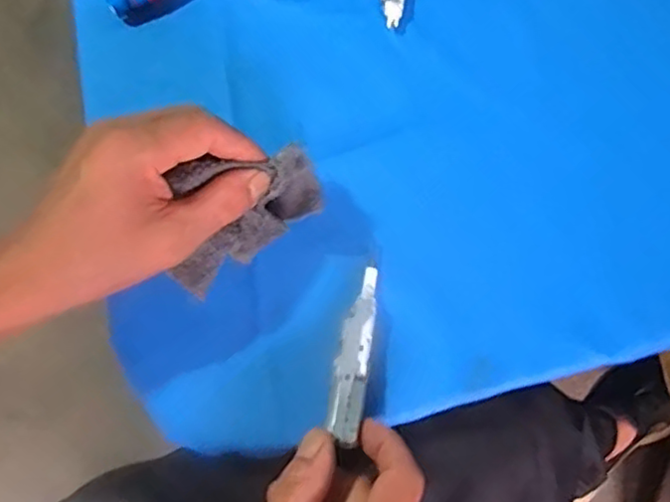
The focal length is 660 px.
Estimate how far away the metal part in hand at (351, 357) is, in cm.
37.6
